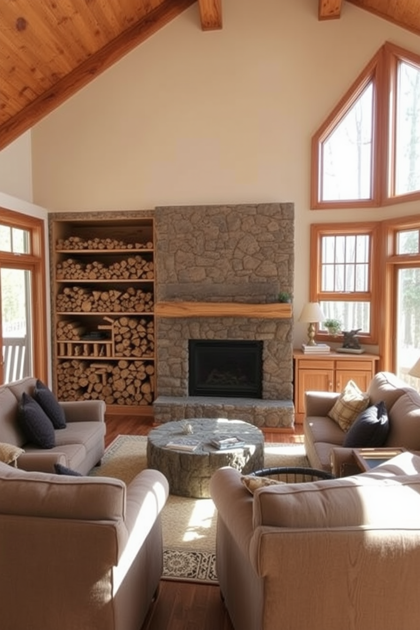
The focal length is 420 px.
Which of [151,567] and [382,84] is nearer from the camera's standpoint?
[151,567]

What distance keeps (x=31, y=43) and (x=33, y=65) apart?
0.29 m

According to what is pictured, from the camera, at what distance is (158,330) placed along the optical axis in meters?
5.43

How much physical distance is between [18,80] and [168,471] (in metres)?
4.19

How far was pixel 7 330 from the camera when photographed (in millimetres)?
4840

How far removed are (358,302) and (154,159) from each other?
322 cm

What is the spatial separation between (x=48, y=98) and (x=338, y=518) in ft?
17.2

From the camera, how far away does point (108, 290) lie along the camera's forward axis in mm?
6039

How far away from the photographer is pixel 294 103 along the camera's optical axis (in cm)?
530

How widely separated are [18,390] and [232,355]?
2674mm

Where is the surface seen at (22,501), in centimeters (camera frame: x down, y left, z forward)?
(72, 73, 164)

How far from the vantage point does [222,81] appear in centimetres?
538

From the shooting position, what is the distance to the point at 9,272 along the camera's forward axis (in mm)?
4859

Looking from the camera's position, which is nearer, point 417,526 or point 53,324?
point 417,526

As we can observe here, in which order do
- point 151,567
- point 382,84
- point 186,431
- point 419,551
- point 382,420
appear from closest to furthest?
point 419,551 < point 151,567 < point 382,420 < point 186,431 < point 382,84

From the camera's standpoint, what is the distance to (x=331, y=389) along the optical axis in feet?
16.6

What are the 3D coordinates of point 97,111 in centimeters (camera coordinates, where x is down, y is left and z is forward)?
(-268, 148, 556)

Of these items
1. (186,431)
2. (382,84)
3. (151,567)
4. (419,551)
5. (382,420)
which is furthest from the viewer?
(382,84)

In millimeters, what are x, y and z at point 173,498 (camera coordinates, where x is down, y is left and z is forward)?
(1455, 291, 3361)

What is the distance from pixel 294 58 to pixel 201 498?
5.16m

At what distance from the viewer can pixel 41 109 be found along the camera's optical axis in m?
4.90

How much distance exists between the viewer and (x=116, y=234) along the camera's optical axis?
6.03 meters

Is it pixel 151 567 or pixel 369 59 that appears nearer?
pixel 151 567
